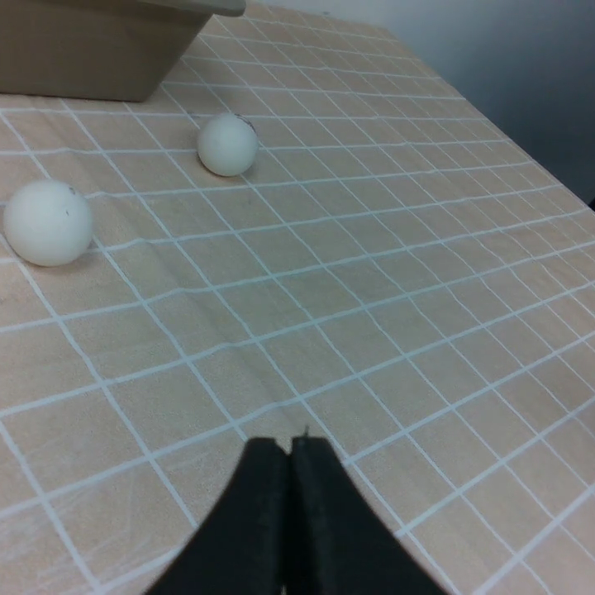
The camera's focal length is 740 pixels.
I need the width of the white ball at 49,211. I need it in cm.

4 cm

